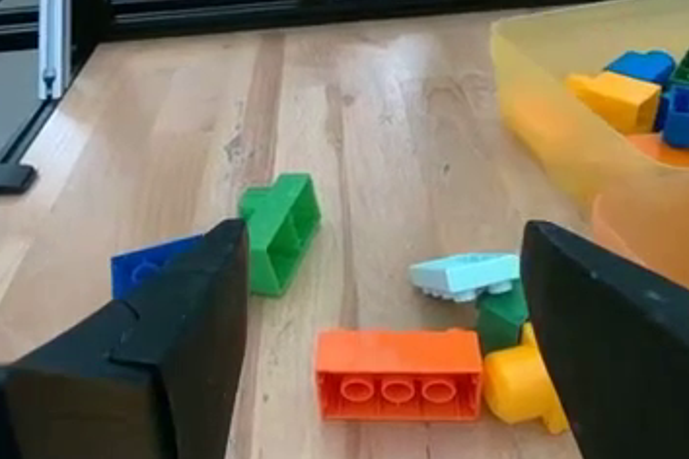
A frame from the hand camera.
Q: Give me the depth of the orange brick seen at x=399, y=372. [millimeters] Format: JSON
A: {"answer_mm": 237}
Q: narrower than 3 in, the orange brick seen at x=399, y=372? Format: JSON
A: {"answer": true}
